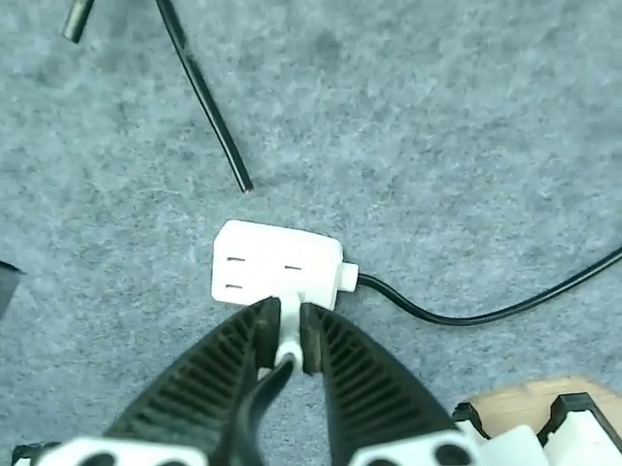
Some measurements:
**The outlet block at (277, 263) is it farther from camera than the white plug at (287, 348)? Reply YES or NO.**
YES.

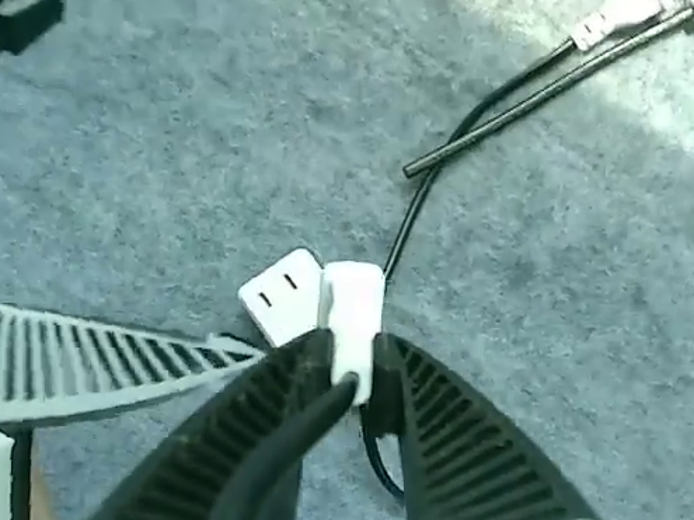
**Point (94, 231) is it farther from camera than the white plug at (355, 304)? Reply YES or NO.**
YES.

